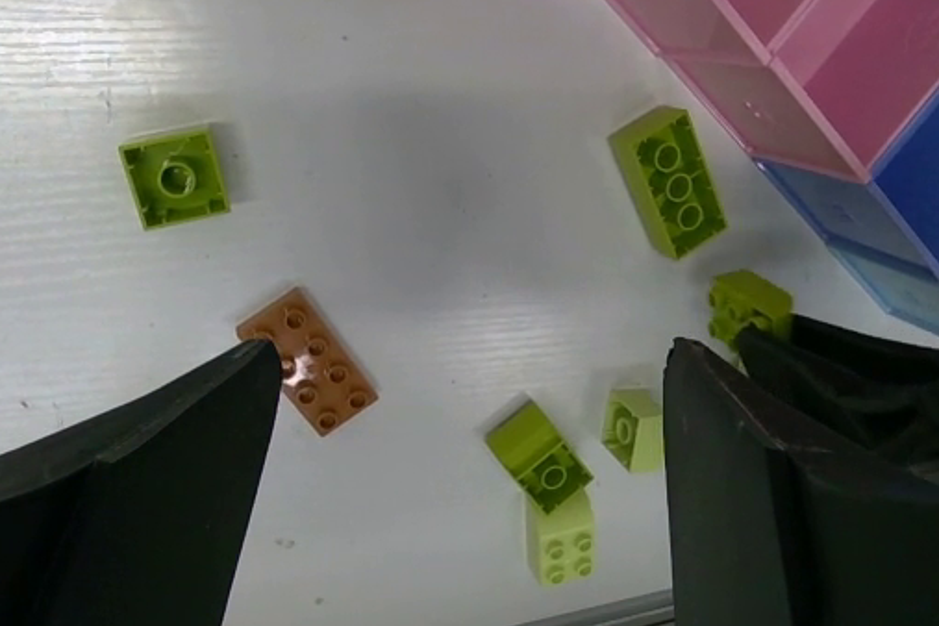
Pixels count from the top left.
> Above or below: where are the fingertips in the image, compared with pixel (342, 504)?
above
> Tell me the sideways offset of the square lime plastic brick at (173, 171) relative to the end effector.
left 10.5 centimetres
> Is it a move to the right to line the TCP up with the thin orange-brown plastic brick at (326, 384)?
nope
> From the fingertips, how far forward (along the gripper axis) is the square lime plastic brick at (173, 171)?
11.8 centimetres
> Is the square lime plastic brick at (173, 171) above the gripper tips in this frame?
yep
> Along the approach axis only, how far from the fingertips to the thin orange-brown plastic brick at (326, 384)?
8.5 centimetres
